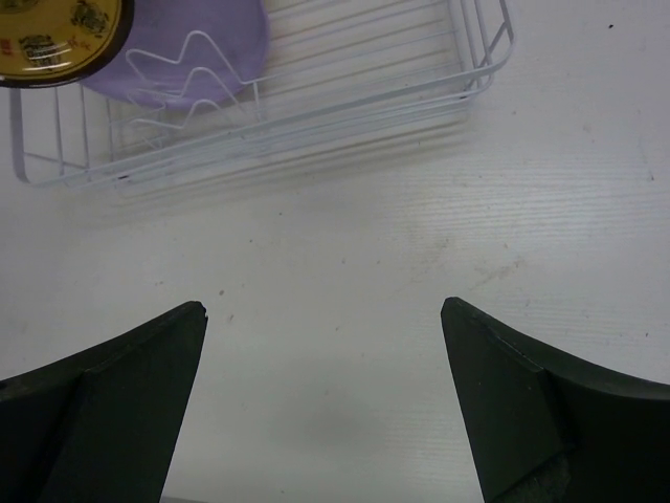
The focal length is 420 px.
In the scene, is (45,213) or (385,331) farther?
(45,213)

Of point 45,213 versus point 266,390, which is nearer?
point 266,390

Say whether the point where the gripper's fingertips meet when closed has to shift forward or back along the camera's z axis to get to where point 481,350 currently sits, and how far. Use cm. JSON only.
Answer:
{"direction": "back", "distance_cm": 4.0}

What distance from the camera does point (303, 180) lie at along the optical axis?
40.3 cm

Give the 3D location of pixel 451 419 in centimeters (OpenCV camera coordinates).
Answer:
(9.9, 14.3, 35.6)

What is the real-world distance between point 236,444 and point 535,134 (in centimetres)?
39.7

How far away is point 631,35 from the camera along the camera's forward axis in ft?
1.143

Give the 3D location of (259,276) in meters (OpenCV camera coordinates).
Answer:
(-0.076, 0.021, 0.405)

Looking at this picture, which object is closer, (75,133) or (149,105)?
(149,105)

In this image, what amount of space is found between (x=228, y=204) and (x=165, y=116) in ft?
0.411

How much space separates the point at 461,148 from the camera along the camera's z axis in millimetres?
372

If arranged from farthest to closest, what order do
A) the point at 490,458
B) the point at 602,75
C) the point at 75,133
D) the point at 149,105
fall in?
the point at 75,133 > the point at 149,105 > the point at 602,75 > the point at 490,458

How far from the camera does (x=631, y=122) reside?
0.343m

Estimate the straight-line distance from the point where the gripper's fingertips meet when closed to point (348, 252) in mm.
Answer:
240

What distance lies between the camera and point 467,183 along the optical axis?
0.368m

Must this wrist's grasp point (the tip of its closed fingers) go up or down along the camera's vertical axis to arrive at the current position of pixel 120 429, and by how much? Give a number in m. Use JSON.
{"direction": "down", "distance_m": 0.020}

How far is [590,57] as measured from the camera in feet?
1.161

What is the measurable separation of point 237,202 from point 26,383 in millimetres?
349

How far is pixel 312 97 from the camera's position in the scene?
1.336ft

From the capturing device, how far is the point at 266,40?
375 millimetres

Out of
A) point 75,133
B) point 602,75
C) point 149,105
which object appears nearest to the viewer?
point 602,75

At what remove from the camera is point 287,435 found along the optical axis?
1.268 ft

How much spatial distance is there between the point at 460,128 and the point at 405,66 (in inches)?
3.16

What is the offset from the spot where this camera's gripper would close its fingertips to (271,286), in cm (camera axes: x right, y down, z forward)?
(-5.8, 1.2, 25.2)

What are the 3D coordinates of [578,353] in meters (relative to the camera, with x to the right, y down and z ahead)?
(0.199, 0.082, 0.338)

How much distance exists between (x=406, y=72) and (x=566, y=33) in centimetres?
14.1

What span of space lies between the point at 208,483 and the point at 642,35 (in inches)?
22.16
